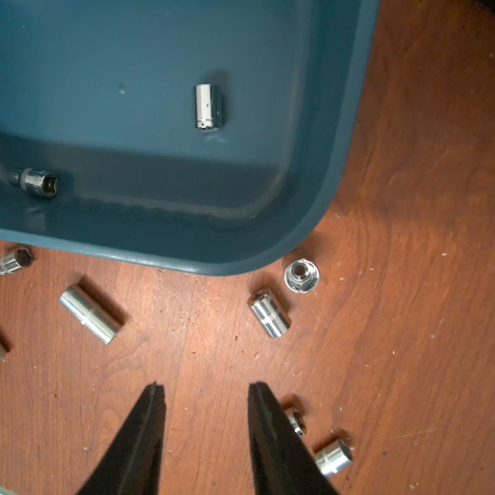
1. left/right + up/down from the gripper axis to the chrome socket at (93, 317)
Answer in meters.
left 0.086 and down 0.045
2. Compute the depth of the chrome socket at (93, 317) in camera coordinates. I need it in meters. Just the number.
0.200
